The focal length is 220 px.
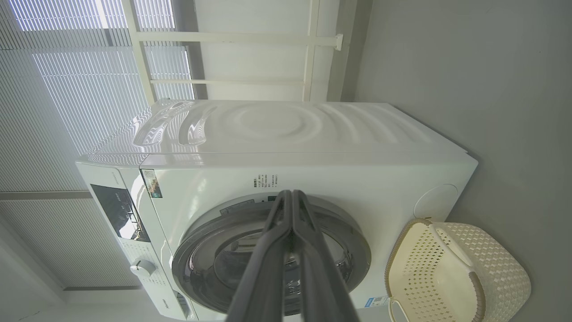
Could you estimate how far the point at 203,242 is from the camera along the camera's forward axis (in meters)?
0.480

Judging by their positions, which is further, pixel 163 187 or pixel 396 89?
pixel 396 89

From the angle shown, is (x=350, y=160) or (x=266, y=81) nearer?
(x=350, y=160)

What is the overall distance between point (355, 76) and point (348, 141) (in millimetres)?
840

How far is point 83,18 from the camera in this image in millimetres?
1236

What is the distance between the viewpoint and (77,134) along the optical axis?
1.547 m

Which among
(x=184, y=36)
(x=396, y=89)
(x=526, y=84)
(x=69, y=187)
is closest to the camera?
(x=526, y=84)

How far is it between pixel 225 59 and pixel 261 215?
1.268 m

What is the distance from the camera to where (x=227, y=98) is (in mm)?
1490

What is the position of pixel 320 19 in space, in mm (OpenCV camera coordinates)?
(207, -912, 1267)

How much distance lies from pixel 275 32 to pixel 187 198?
1.227 metres

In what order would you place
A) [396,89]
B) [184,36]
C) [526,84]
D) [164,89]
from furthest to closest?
[164,89] > [184,36] > [396,89] > [526,84]

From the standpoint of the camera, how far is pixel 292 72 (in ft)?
4.702

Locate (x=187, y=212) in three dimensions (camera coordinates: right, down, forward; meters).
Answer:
(-0.218, 0.079, 0.490)

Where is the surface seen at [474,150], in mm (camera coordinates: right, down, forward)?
(455, -64, 516)

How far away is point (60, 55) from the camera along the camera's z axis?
1306 mm

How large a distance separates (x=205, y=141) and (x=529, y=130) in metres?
0.661

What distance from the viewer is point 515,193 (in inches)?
16.55

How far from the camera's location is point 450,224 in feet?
1.633

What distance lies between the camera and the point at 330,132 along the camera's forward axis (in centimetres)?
59.6

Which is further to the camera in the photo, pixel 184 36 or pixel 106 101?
pixel 106 101

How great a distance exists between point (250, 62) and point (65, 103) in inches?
50.66

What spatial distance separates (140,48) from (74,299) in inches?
100.41
